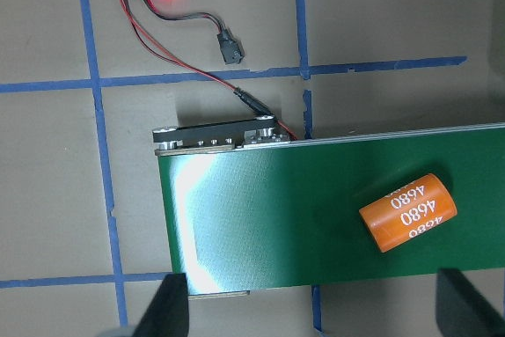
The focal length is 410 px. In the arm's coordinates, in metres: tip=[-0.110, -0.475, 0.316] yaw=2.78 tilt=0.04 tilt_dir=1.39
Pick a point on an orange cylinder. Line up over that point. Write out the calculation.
Orange cylinder: pixel (421, 204)
Going straight down, the gripper lands at: (287, 154)
Offset right in the picture ≈ 0.130 m
Offset up in the picture ≈ -0.048 m
Picture right, in the arm's axes = (cos(yaw), sin(yaw)) = (cos(2.78), sin(2.78)) = (-0.935, 0.354)
Picture up, in the arm's axes = (-sin(yaw), cos(yaw)) = (-0.354, -0.935)
Move = offset right * picture right + offset up * picture up = 0.130 * (-0.935, 0.354) + (-0.048) * (-0.354, -0.935) = (-0.105, 0.091) m
New position = tip + move = (-0.110, -0.475) + (-0.105, 0.091) = (-0.215, -0.384) m
Distance to move = sqrt((-0.105)^2 + 0.091^2) = 0.139 m
Already lined up (within 0.02 m)? 0.139 >= 0.02, so no
